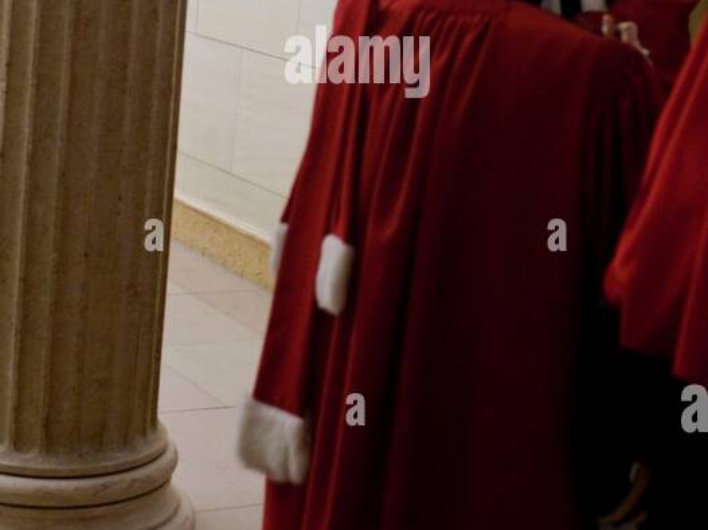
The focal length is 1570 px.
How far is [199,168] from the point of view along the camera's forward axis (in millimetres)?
6336

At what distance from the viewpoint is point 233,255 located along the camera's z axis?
19.8ft

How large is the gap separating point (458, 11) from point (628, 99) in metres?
0.24

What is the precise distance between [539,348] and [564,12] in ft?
2.08

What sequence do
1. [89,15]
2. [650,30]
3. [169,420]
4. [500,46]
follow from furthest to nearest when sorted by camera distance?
[169,420], [89,15], [650,30], [500,46]

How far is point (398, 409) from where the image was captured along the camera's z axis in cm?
208

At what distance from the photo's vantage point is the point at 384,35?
205cm

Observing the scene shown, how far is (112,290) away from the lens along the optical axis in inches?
125

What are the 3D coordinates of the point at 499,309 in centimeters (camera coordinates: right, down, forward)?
(19, 6, 202)

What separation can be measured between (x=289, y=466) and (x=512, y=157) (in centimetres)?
53

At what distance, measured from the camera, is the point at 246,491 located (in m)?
3.86

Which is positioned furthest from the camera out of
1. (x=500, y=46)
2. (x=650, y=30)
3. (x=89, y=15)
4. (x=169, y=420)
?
(x=169, y=420)

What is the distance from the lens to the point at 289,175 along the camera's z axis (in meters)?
5.70

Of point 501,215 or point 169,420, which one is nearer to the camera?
point 501,215

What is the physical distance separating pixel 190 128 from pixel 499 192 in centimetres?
451

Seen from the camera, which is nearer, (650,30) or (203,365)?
(650,30)

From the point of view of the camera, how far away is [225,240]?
20.0 ft

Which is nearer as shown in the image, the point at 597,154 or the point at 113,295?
the point at 597,154

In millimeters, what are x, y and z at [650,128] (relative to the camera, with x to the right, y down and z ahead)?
(377, -174, 1987)

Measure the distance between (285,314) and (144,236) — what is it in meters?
1.04

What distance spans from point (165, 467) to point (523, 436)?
147 cm

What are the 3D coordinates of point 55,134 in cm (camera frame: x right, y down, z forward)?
(-58, -25, 304)

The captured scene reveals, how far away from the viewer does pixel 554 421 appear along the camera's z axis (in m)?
2.03
